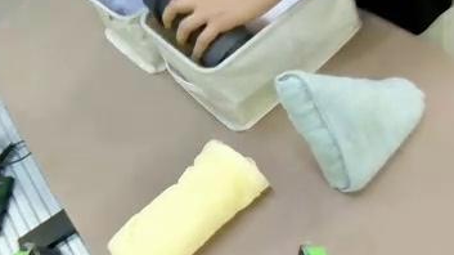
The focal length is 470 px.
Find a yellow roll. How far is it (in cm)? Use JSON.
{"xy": [187, 211], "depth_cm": 58.3}
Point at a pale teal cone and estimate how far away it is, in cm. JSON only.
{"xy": [347, 125], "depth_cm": 50.0}
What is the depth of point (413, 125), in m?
0.57
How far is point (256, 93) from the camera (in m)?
0.66
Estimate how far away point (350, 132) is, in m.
0.50
